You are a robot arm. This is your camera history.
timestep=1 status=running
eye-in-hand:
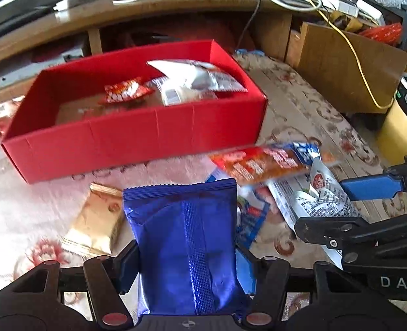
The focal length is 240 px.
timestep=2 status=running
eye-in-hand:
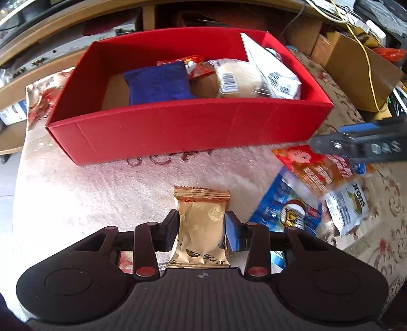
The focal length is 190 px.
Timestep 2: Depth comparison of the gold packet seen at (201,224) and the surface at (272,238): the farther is the gold packet seen at (201,224).
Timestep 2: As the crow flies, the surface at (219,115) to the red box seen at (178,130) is 3.8 cm.
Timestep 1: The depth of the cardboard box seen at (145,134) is 23.6 cm.
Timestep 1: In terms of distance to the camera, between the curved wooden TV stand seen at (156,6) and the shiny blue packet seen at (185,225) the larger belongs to the curved wooden TV stand.
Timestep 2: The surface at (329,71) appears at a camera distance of 35.4 cm.
